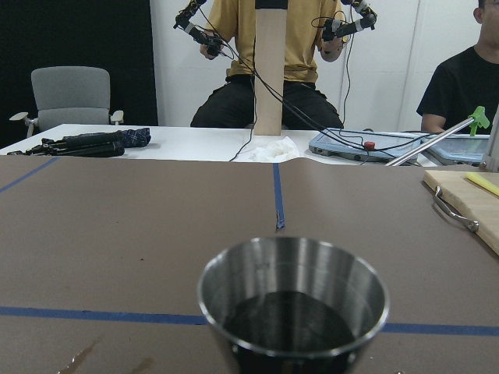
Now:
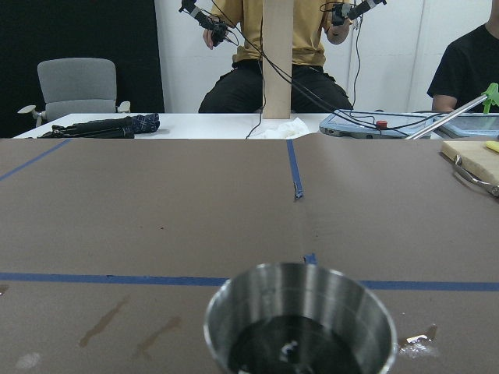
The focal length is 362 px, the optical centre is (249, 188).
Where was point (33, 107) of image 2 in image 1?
[26, 114]
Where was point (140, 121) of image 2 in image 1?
[131, 135]
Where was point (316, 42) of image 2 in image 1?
[308, 59]
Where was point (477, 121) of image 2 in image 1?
[463, 143]
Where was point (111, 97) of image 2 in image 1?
[105, 105]
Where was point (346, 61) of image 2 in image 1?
[339, 78]
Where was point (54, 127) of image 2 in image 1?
[43, 140]
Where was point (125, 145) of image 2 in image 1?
[112, 165]
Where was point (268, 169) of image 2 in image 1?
[252, 195]
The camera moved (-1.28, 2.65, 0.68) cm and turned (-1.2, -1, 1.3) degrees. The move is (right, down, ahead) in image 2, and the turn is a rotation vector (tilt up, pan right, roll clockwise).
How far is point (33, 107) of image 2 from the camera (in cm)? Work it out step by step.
Match in image 1: (26, 114)
Lens distortion: small
With the camera's turn undone = (26, 114) rotated by (1.2, 1, -1.3) degrees = (32, 112)
Shift in y = 112 - 107 = 5 px, too small to triangulate
Estimated depth ≈ 208.6 cm
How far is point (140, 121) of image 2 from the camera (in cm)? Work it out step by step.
Match in image 1: (131, 135)
Lens distortion: small
With the camera's turn undone = (131, 135) rotated by (1.2, 1, -1.3) degrees = (136, 130)
Shift in y = 130 - 121 = 9 px, too small to triangulate
Estimated depth ≈ 105.9 cm
